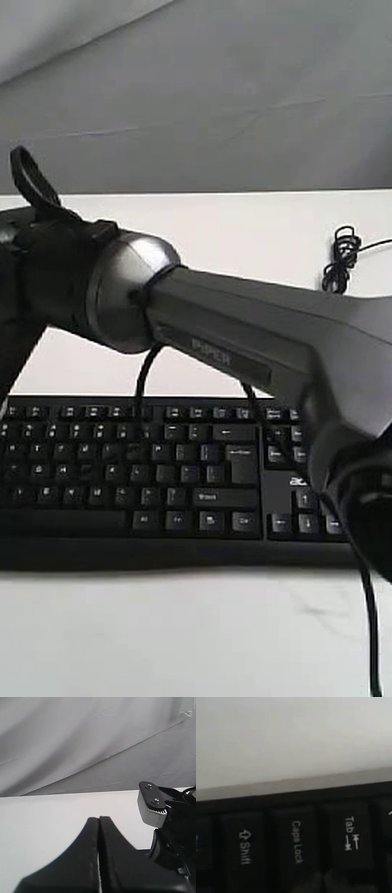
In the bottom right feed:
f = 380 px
Estimate how far from the lens pixel 311,867 is. In m, please. No need to be exact. Digits only.
=> 0.13
Less than 0.2m between the lens and the Tab key seen at 349,836? (Y/N)
=> Y
Judging from the image, how far is pixel 297,870 from the Tab key seen at 349,836? In m, please. No need to be exact. Digits only.
=> 0.02
what depth is pixel 297,870 at
In m, please. No need to be exact. Digits only.
=> 0.13
What is the depth value of pixel 263,836? In m, please. No need to be exact. Digits only.
=> 0.14
How far is pixel 389,848 from me, looking through this camera? In m, please. No need to be exact. Digits only.
=> 0.13
